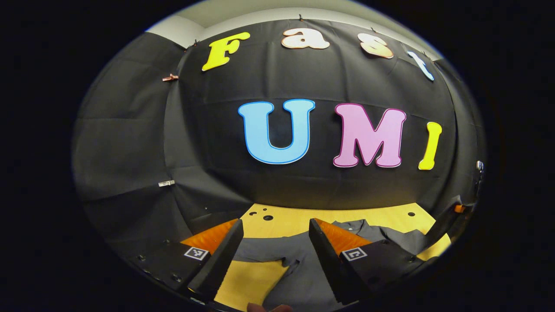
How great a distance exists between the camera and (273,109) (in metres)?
0.551

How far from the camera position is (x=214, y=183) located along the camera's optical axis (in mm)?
758

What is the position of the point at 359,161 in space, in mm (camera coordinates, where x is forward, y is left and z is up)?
(542, -366, -13)

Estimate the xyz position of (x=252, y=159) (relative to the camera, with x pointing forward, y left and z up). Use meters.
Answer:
(0.661, 0.119, -0.002)

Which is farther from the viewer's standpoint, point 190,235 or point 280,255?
point 190,235

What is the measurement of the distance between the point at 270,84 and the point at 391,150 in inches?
25.13

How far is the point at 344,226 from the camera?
0.534m

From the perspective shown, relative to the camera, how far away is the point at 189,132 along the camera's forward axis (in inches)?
26.51

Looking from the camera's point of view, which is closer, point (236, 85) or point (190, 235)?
point (236, 85)

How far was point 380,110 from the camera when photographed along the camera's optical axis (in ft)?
1.440

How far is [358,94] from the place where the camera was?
449 millimetres

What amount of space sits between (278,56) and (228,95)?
0.321 m

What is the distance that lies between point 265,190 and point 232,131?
1.296 feet

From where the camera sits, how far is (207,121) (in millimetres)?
632

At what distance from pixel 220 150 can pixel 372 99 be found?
77.9 cm

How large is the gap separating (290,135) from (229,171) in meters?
0.397

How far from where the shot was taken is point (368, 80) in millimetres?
416

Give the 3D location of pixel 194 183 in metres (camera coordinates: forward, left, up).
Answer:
(0.706, 0.487, -0.166)

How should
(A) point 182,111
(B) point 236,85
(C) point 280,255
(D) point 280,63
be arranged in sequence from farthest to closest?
(A) point 182,111 > (B) point 236,85 > (D) point 280,63 > (C) point 280,255

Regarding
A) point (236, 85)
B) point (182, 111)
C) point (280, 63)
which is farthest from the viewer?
point (182, 111)

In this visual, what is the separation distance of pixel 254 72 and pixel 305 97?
278 millimetres

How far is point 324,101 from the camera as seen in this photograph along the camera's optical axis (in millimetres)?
497
